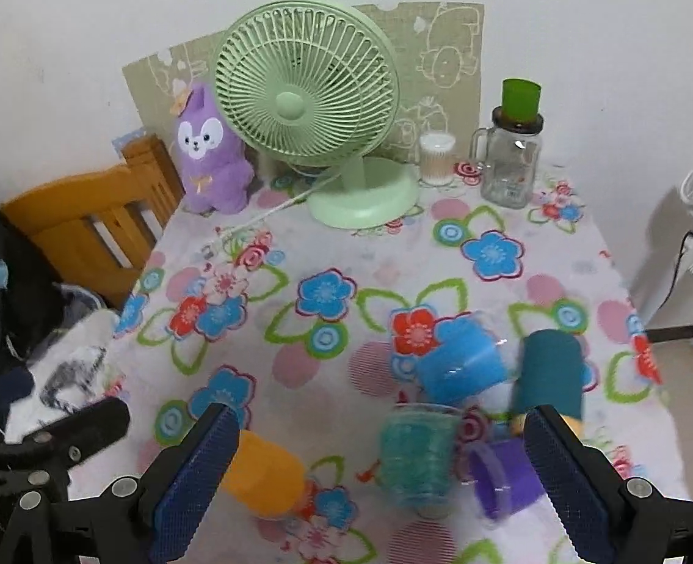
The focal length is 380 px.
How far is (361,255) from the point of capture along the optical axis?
499 millimetres

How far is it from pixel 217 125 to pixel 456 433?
53.4 cm

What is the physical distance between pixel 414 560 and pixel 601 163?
0.716 meters

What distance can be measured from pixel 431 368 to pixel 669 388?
1241mm

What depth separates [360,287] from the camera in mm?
462

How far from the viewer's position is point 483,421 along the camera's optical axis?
0.326 meters

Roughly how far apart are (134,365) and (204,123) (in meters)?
0.374

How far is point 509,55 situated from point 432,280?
0.383m

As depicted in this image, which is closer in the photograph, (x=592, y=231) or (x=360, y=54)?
(x=360, y=54)

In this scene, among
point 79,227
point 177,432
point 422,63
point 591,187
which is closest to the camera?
point 177,432

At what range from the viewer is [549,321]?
384 mm

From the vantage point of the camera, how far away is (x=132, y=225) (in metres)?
0.738

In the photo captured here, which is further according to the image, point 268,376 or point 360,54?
point 268,376

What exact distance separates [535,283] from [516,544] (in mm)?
304

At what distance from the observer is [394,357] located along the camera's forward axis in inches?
15.36

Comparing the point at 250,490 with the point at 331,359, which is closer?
the point at 250,490

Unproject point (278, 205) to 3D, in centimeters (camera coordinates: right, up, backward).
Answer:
(-11.3, 12.7, -60.9)

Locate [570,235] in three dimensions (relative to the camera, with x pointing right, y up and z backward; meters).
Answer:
(0.317, 0.071, -0.466)

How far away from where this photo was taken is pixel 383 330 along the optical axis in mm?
415

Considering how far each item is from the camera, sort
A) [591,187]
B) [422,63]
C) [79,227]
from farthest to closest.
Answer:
[79,227]
[591,187]
[422,63]

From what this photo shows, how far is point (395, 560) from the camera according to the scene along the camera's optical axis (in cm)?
25.5

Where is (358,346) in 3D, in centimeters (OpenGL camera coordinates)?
(1.2, -7.0, -40.7)

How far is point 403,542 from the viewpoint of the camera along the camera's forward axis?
265 mm
